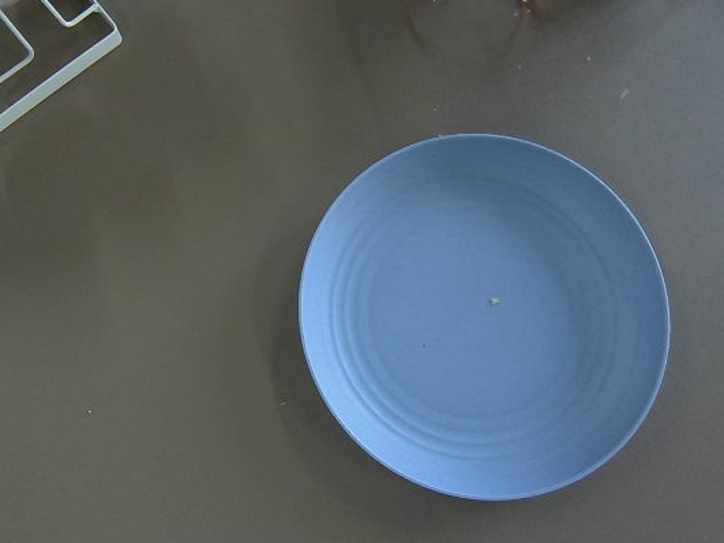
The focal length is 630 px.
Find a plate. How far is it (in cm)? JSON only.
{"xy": [486, 307], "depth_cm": 41.2}
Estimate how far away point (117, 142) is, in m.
0.44
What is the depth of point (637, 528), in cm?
38.6
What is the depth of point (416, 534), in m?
0.39
